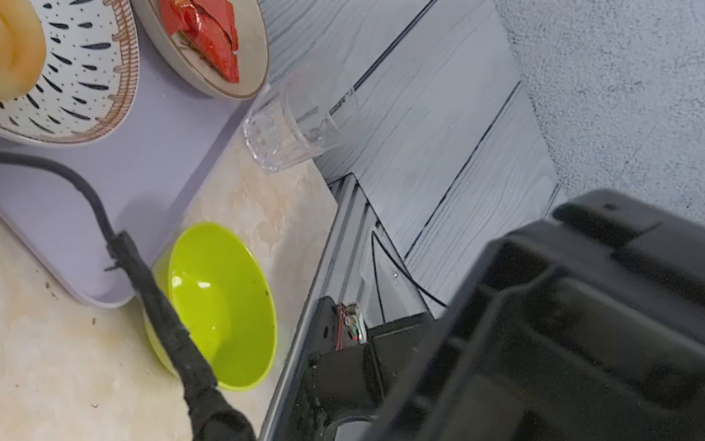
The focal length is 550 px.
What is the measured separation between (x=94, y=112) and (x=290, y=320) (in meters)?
0.25

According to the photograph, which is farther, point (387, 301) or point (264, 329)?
point (387, 301)

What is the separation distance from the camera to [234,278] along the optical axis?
1.357ft

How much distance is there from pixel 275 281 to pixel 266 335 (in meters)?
0.12

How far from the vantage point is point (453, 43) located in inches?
26.70

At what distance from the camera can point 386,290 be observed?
70.9 centimetres

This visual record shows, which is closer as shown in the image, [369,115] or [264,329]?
[264,329]

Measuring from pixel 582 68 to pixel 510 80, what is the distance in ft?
0.24

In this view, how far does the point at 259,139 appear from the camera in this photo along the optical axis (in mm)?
538

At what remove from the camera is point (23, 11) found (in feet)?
0.97

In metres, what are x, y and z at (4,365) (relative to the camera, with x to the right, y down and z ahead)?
(-0.184, 0.069, 0.255)

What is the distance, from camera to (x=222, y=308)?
412mm

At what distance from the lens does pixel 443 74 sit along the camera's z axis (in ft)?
2.27

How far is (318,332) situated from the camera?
1.723 feet

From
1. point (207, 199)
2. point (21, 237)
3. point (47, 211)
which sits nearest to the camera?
point (21, 237)

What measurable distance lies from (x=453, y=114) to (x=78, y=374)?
1.749ft

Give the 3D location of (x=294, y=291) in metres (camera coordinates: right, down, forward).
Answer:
(-0.056, 0.065, 0.540)

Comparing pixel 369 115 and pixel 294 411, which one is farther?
pixel 369 115

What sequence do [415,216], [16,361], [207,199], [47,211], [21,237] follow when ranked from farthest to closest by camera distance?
[415,216] → [207,199] → [47,211] → [21,237] → [16,361]

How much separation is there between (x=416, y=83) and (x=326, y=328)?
29.3cm

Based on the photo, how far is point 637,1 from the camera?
0.69 m

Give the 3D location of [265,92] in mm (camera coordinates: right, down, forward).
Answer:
(-85, -109, 550)

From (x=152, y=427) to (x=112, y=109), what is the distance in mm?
195
